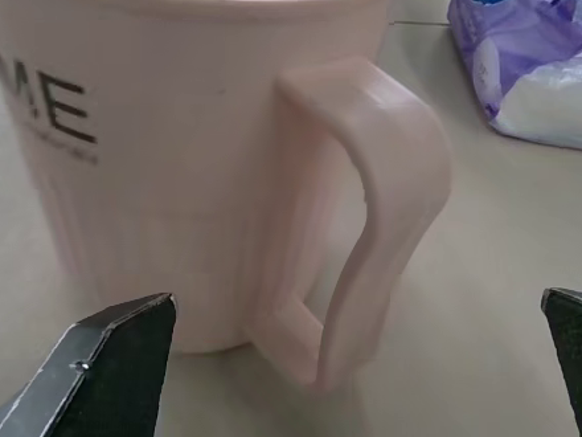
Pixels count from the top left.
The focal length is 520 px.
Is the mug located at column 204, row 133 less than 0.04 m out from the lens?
no
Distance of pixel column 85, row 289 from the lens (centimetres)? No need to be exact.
about 13 cm
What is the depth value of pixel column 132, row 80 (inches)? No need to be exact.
about 3 in
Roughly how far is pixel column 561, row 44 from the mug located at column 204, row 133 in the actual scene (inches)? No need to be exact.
about 9 in
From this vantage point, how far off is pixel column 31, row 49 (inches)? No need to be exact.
about 3 in
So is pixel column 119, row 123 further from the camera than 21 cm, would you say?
no
